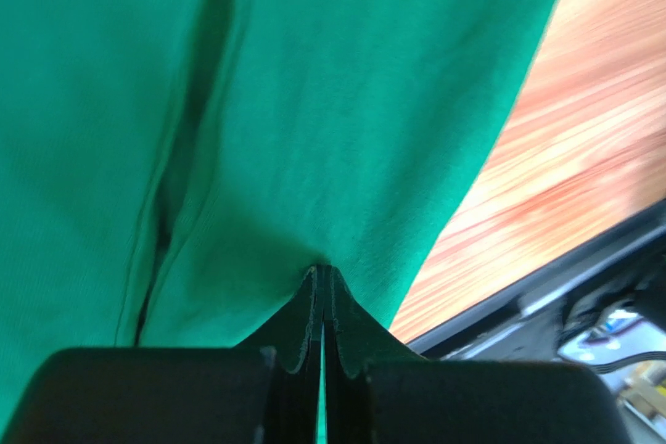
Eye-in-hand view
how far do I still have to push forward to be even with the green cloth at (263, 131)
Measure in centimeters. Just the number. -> 1.2
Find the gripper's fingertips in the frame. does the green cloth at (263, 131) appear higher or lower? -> higher
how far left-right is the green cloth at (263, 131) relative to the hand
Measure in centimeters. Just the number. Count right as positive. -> -1.7
